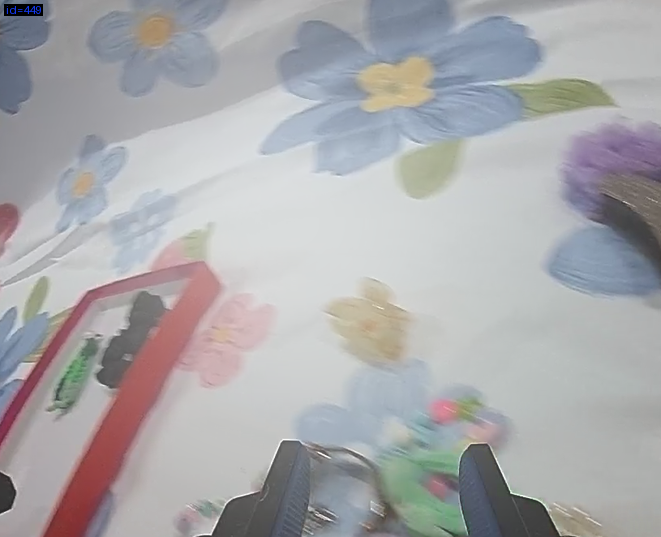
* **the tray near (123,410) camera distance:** 30.2 cm.
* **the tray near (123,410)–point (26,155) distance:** 53.9 cm.
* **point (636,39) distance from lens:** 36.8 cm.
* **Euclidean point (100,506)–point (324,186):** 29.2 cm.
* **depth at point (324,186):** 40.5 cm.
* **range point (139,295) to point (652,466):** 36.3 cm.
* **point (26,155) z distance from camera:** 64.0 cm.
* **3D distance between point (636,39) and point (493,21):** 14.7 cm.
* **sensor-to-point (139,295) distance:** 38.0 cm.
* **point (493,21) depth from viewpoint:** 45.1 cm.
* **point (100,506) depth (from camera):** 27.1 cm.
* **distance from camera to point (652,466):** 15.0 cm.
